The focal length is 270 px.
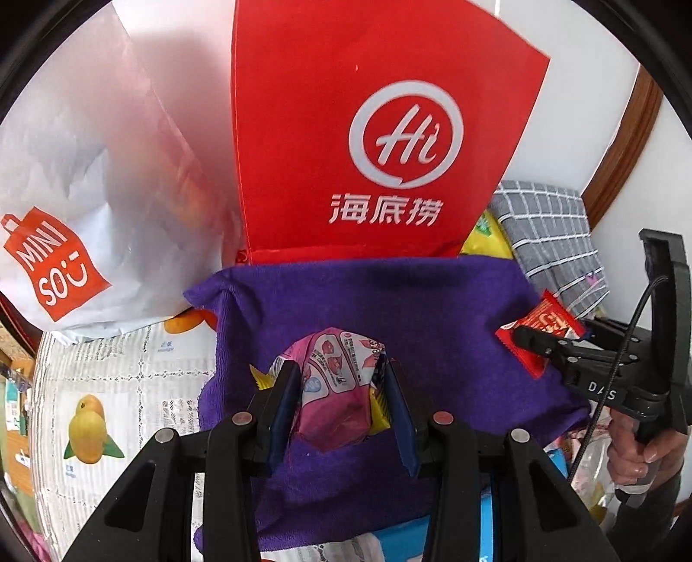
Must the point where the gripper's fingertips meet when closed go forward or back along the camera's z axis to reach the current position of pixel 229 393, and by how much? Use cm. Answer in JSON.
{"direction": "forward", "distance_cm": 2.4}

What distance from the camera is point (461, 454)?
5.6cm

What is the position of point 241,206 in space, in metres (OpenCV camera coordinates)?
(-0.070, -0.066, 0.171)

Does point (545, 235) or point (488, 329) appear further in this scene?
point (545, 235)

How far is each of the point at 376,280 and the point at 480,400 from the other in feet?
0.485

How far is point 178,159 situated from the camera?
150 millimetres

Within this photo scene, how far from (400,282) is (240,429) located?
0.213 metres

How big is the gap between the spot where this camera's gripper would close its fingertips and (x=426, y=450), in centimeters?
7.0

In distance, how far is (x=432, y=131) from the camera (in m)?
0.147

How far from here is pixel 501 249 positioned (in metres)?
0.284

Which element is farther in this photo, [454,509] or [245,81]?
[245,81]

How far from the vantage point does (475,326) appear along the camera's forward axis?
251 mm

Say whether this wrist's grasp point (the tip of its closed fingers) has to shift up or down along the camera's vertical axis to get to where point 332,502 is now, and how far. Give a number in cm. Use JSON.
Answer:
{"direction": "down", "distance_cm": 9.8}

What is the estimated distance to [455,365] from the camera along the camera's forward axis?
221 millimetres

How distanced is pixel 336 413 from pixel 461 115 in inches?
7.73

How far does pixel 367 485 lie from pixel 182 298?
0.665ft

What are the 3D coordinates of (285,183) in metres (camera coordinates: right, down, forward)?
(-0.037, -0.078, 0.164)

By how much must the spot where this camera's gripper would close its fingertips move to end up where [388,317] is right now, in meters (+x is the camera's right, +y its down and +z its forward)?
(0.044, -0.018, 0.110)

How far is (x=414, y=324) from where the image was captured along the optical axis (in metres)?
0.242

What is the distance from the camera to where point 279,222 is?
191 millimetres

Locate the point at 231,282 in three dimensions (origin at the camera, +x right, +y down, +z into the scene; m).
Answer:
(-0.087, -0.014, 0.200)

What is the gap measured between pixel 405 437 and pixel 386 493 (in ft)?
0.371

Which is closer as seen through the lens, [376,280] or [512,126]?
[512,126]

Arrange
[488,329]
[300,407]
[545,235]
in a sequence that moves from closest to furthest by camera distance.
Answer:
[300,407], [488,329], [545,235]

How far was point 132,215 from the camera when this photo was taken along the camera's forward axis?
4.56 inches

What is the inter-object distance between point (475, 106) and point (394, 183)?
8.8 centimetres

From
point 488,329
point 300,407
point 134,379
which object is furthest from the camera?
point 488,329
